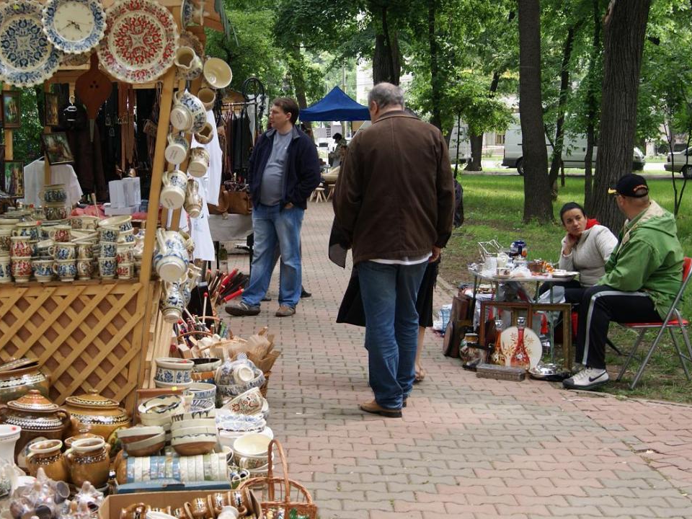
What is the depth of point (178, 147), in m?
5.379
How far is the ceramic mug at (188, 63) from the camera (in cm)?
512.5
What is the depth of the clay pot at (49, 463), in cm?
436.7
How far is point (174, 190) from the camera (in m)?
5.477
